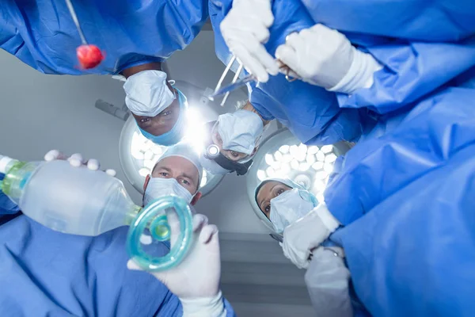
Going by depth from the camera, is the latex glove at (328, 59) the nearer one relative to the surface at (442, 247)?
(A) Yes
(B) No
B
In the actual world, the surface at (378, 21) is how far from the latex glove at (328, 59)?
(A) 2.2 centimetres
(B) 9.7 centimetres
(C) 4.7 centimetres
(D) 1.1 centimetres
B
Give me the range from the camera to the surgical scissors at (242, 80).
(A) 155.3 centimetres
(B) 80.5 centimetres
B
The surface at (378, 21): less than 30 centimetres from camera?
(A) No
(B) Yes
A
